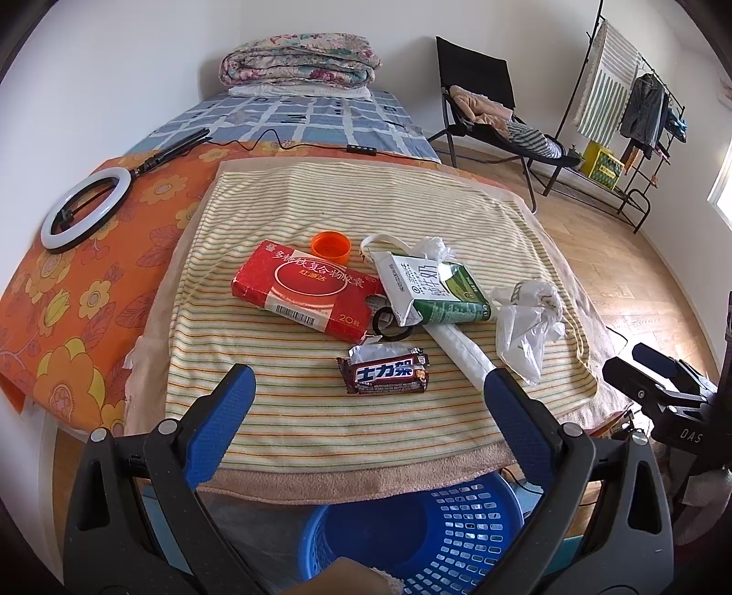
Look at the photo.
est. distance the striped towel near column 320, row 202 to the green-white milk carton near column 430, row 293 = 231 millimeters
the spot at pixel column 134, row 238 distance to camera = 323 millimeters
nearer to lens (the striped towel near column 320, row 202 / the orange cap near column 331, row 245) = the orange cap
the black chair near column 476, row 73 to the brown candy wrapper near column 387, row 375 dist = 1828 millimeters
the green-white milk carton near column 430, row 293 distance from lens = 271 millimeters
